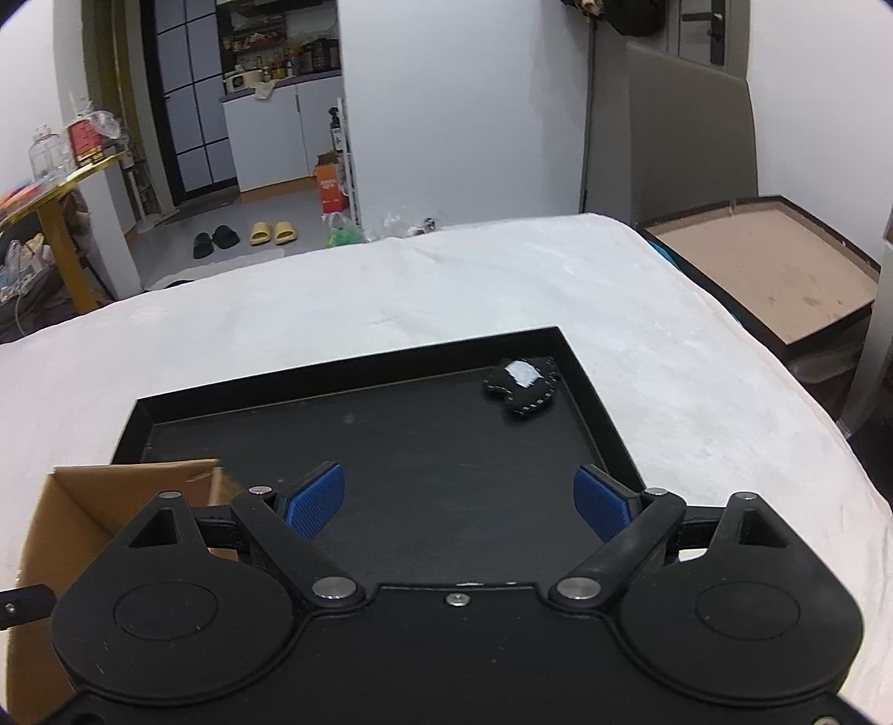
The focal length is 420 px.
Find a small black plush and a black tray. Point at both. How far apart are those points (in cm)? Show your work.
Small black plush: pixel (525, 383), depth ≈ 31.3 cm
Black tray: pixel (460, 489), depth ≈ 26.8 cm
Offset across the image ≈ 8.4 cm
Depth offset = 31.3 − 26.8 = 4.5 cm
Distance = √(offset across the image² + depth offset²) = √(8.4² + 4.5²) = 9.5 cm
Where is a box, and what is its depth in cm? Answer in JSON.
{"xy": [792, 280], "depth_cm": 46.3}
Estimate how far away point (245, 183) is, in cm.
215.0
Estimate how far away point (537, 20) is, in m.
1.027
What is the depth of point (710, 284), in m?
0.454
